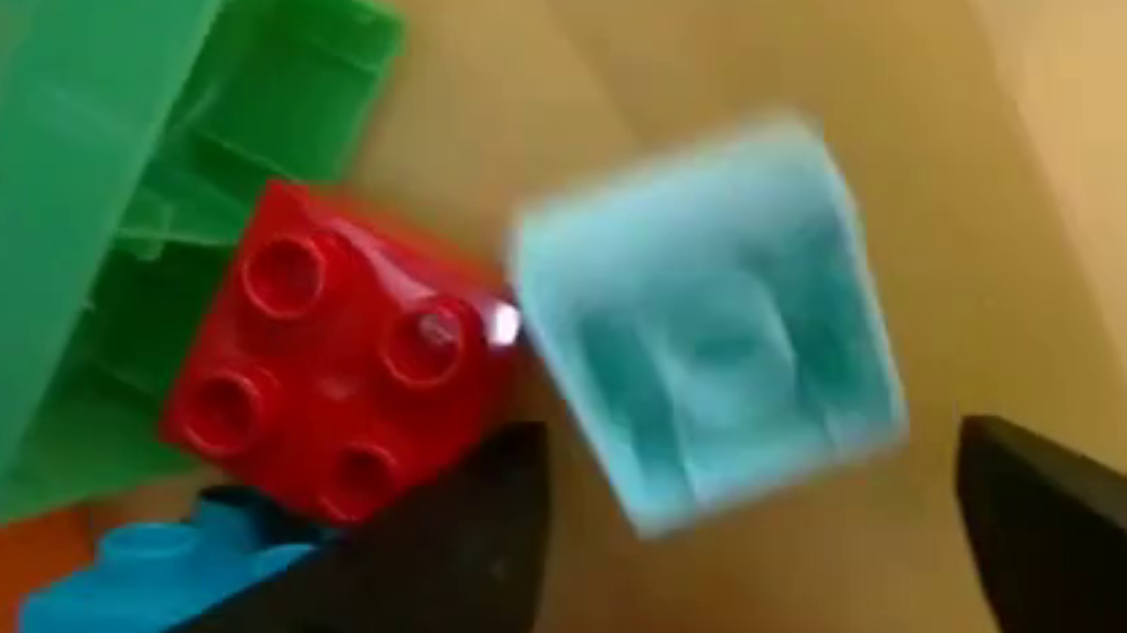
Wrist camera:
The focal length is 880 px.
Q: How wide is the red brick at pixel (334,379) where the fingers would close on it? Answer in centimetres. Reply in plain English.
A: A gripper closing on the red brick at pixel (334,379) needs an opening of about 3.1 cm.
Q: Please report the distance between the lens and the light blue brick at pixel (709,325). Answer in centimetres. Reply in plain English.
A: From where the picture was taken, the light blue brick at pixel (709,325) is about 9.0 cm away.
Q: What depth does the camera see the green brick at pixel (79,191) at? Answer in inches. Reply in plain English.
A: Relative to the camera, the green brick at pixel (79,191) sits at a depth of 3.2 in.
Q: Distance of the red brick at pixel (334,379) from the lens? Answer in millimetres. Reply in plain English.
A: From where the picture was taken, the red brick at pixel (334,379) is about 93 mm away.
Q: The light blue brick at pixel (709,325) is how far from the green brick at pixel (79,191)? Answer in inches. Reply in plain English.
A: The green brick at pixel (79,191) and the light blue brick at pixel (709,325) sit about 2.4 in from each other.
